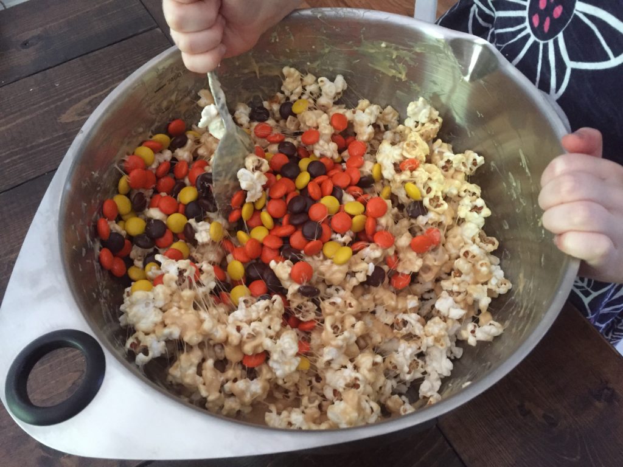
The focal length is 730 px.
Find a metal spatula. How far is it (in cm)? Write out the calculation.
Position in the image: (227, 151)
Endpoints: (213, 72), (226, 217)
Span in pixels = √((226 − 213)² + (217 − 72)²) = 146 px
True span ≈ 10.8 cm
Distance from the camera = focal length × true span ÷ span in pixels = 730 × 10.8 ÷ 146 = 54.0 cm
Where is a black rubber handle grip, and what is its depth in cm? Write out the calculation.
Position in the image: (31, 360)
Endpoints: (11, 411), (97, 342)
Span in pixels = √((97 − 11)² + (411 − 342)²) = 110 px
True span ≈ 6.0 cm
Distance from the camera = focal length × true span ÷ span in pixels = 730 × 6.0 ÷ 110 = 39.8 cm
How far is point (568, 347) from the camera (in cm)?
49.5
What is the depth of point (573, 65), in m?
0.521
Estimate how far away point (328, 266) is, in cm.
52.9
